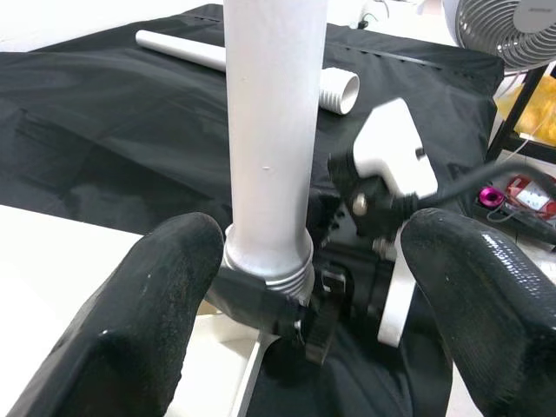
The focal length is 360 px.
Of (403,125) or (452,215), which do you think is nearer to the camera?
(452,215)

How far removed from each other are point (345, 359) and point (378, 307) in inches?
1.83

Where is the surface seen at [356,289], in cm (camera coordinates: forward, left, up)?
(16.6, -3.5, -3.9)

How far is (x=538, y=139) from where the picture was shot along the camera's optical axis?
1.072 m

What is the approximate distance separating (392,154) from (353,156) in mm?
15

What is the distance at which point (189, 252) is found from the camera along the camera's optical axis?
0.077 meters

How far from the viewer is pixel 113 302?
58 millimetres

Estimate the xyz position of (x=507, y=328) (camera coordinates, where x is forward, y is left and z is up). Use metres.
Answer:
(0.060, -0.039, -0.021)

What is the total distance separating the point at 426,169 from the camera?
0.504 feet

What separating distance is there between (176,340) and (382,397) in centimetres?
15.3

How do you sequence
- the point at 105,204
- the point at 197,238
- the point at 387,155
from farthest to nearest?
the point at 105,204, the point at 387,155, the point at 197,238

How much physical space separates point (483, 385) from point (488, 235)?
2.9 centimetres

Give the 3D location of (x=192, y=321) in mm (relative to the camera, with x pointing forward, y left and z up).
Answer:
(82, 21, -27)

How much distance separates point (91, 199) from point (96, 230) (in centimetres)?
5.3

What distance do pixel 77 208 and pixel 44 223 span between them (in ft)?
0.105

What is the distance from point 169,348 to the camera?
6.7 centimetres

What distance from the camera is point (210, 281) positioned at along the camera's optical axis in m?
0.095

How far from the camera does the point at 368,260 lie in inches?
6.39

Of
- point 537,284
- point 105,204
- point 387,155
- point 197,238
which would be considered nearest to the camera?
point 537,284

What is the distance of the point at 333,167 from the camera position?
154 millimetres

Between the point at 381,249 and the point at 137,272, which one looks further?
the point at 381,249

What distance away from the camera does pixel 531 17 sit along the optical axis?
0.618 m

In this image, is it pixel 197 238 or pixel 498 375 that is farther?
pixel 197 238
